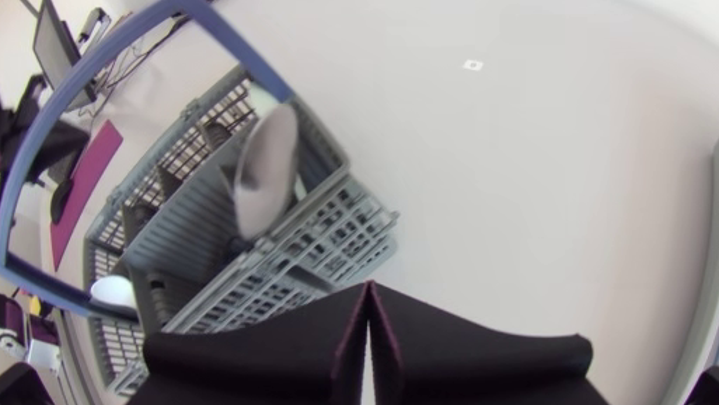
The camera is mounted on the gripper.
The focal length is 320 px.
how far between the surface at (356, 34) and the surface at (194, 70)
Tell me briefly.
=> Roughly 34.4 cm in a straight line.
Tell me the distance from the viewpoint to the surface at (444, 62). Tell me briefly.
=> About 30.8 cm.
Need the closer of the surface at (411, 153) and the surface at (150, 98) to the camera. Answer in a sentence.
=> The surface at (411, 153) is nearer the lens.
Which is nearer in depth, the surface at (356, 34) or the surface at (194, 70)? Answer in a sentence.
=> That would be the surface at (356, 34).
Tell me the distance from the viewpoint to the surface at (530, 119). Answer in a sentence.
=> The surface at (530, 119) sits about 24.6 cm away.
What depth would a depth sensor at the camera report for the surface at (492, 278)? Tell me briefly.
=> Somewhere near 20.5 cm.
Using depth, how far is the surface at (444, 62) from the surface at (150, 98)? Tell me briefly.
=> roughly 59.8 cm
